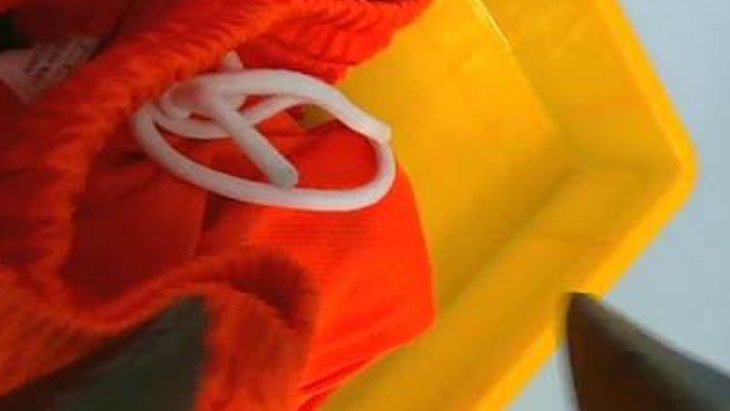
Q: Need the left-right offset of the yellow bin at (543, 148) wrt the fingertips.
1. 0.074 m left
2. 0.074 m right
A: 2.
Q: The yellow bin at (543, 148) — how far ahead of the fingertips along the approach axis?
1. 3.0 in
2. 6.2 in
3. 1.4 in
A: 2.
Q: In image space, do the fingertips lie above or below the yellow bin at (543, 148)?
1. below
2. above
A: 1.
